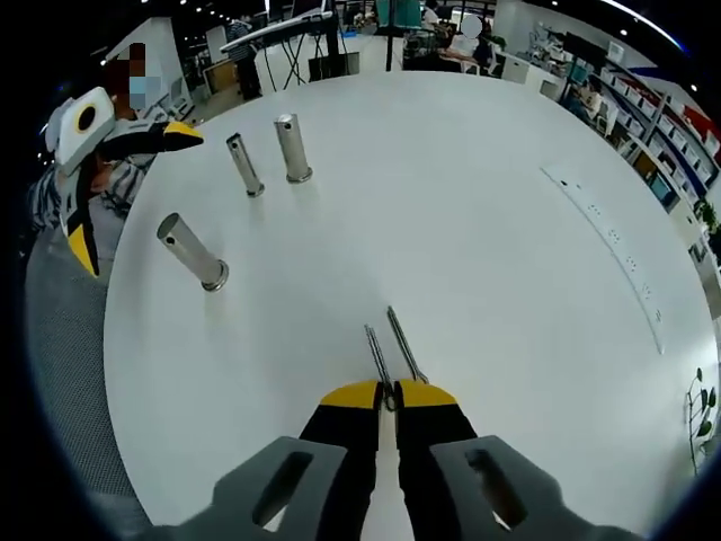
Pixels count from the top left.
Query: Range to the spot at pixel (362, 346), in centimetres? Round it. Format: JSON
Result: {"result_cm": 13}
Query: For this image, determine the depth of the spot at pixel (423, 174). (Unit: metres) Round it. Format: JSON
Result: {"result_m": 0.21}
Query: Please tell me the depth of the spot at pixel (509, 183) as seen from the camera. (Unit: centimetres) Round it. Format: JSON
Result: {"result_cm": 21}
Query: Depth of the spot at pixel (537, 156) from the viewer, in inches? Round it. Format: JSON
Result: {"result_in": 10}
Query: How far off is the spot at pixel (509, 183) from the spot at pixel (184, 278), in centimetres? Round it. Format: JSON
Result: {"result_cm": 33}
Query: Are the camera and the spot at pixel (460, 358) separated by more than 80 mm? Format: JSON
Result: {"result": true}
